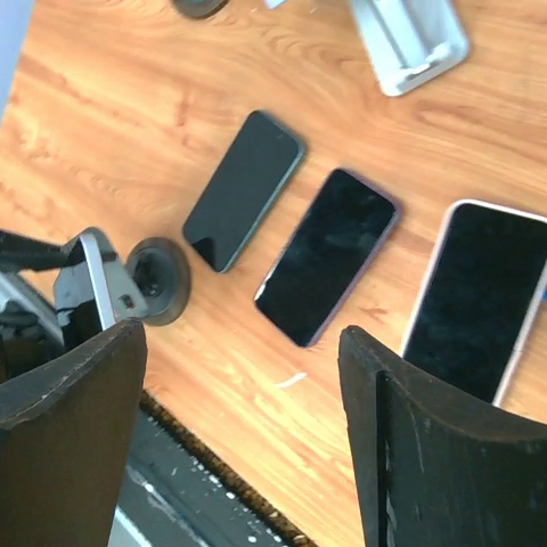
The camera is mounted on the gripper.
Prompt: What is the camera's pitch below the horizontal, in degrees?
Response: 59°

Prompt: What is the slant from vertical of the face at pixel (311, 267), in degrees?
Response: 89°

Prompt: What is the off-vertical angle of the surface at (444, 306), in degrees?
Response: 90°

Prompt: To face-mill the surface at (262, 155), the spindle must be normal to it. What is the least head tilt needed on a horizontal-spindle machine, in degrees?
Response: 89°

